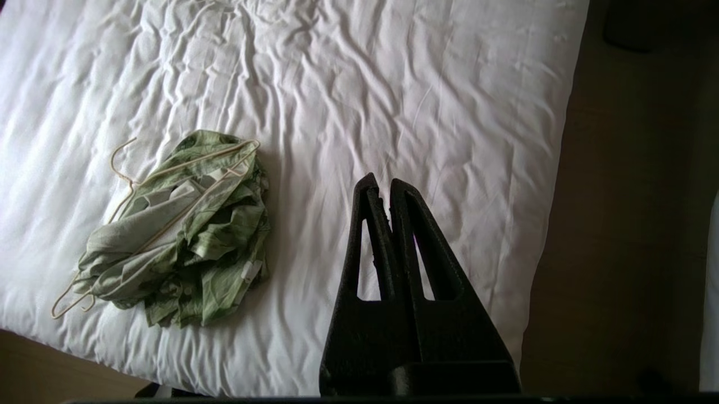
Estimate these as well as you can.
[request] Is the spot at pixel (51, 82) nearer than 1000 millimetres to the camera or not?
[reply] yes
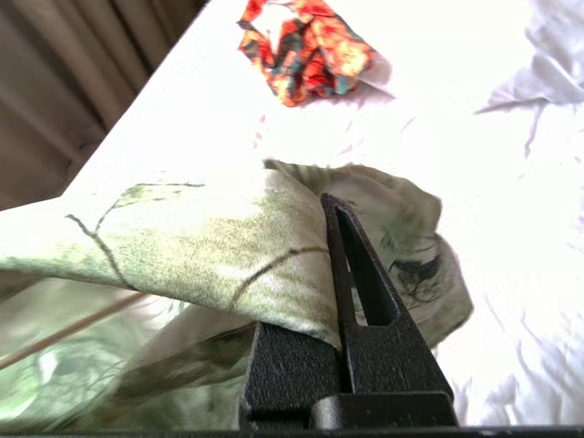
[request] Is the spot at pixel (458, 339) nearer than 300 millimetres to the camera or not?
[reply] no
